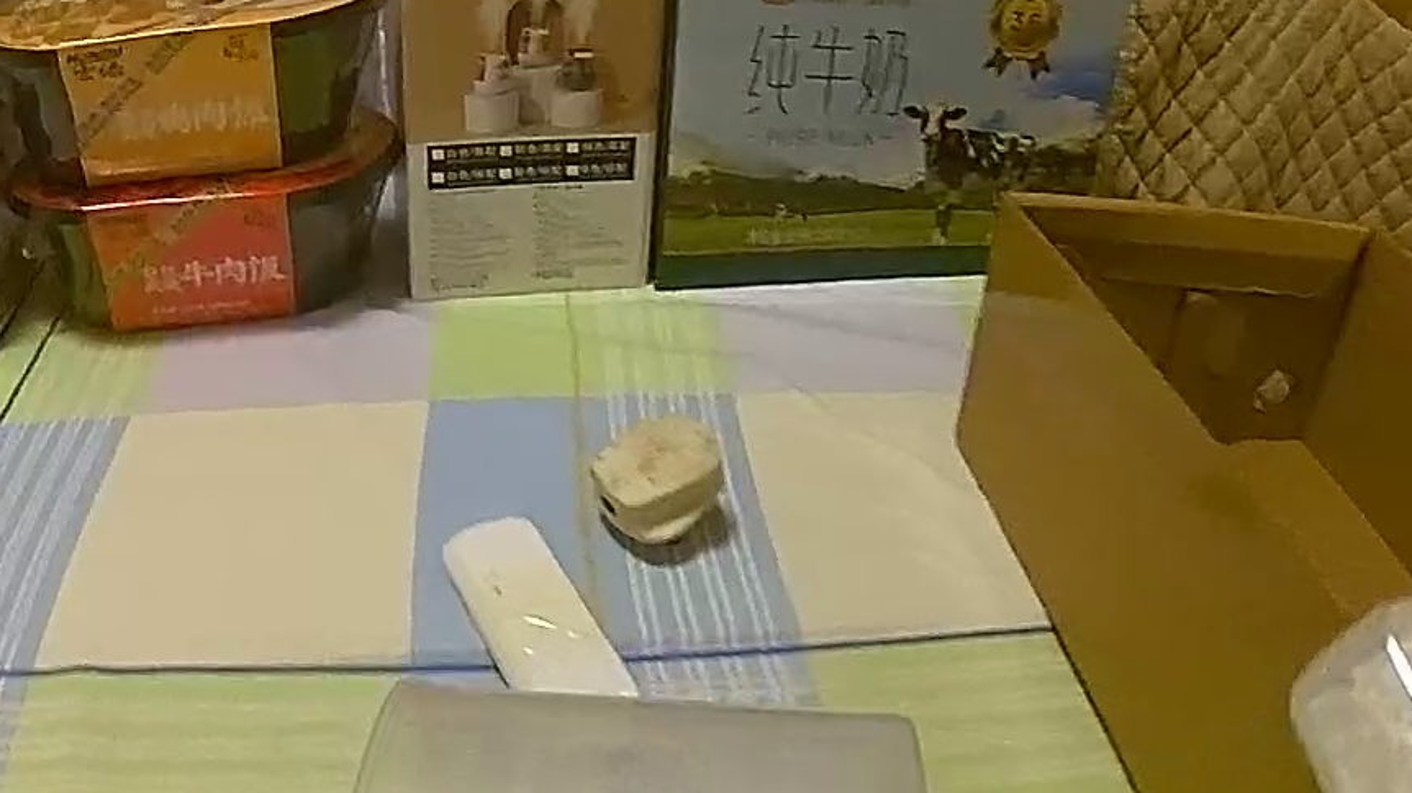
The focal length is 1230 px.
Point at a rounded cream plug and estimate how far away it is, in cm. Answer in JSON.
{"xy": [649, 487], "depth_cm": 46.8}
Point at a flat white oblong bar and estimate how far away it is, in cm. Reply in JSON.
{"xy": [534, 613], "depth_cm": 43.7}
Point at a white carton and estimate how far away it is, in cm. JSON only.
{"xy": [529, 113], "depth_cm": 58.4}
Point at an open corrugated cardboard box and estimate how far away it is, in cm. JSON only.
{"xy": [1140, 507], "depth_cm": 38.5}
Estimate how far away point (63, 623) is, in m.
0.439
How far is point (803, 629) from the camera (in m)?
0.461
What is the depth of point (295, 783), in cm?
38.9
